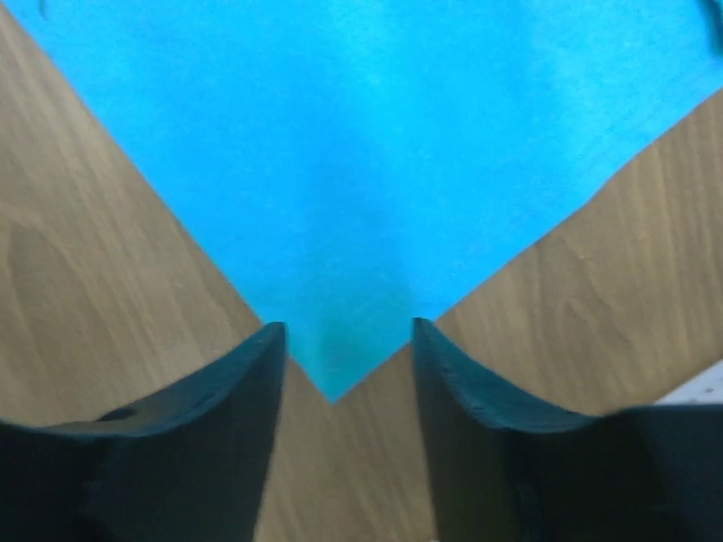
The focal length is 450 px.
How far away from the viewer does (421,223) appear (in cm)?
18.8

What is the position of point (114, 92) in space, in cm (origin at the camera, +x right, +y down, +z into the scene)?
(-9.3, -6.8, 16.5)

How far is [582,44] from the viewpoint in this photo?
0.596ft

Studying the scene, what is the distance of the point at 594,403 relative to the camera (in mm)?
216

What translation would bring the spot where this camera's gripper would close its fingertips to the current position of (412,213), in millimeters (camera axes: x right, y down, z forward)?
(26, -44, 38)

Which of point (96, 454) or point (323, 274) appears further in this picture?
point (323, 274)

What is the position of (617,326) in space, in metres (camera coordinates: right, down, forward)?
(0.120, 0.025, 0.210)

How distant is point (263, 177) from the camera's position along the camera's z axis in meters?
0.178

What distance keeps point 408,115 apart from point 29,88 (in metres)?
0.142

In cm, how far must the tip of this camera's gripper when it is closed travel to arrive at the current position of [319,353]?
4.9

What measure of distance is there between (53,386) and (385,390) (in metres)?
0.140

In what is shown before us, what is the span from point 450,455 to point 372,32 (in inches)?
6.11

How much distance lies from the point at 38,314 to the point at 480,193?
187mm

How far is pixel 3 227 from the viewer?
17.0 centimetres

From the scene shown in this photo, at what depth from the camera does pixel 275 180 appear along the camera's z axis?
178 millimetres

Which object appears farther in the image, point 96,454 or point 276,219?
point 276,219

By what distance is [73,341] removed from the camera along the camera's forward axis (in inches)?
7.12

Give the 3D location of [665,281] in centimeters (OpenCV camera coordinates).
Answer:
(14.3, 0.4, 20.9)

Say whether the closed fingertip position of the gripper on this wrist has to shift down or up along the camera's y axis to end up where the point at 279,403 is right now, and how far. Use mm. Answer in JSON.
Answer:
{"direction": "down", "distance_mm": 20}

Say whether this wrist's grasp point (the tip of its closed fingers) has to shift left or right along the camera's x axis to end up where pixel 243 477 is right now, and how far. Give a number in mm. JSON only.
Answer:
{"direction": "left", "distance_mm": 22}

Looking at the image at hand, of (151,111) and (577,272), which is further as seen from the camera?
(577,272)

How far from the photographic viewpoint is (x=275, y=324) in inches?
5.57

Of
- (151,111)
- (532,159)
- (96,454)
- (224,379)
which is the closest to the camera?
(96,454)

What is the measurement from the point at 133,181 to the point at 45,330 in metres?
0.071

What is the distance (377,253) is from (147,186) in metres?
0.095

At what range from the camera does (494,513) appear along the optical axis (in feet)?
0.211

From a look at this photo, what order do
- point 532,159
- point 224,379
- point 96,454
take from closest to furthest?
point 96,454 → point 224,379 → point 532,159
